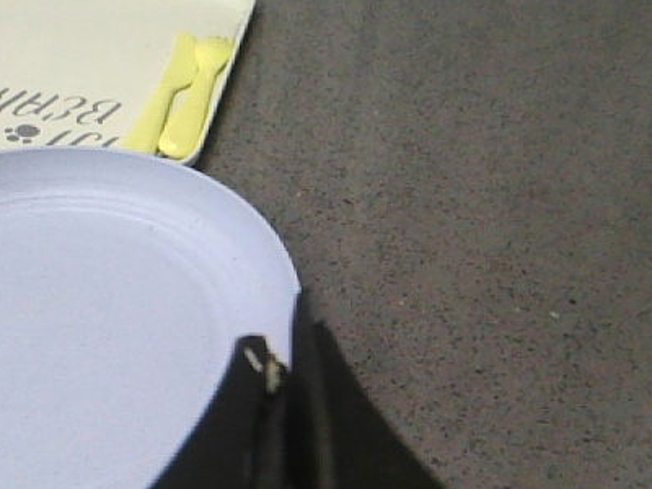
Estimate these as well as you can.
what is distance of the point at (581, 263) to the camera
17.1 inches.
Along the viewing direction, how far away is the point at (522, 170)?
19.4 inches.
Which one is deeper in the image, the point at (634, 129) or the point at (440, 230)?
The point at (634, 129).
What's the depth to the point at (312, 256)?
16.4 inches.
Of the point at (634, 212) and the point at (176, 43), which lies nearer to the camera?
The point at (634, 212).
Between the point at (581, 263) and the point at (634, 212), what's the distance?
2.5 inches.
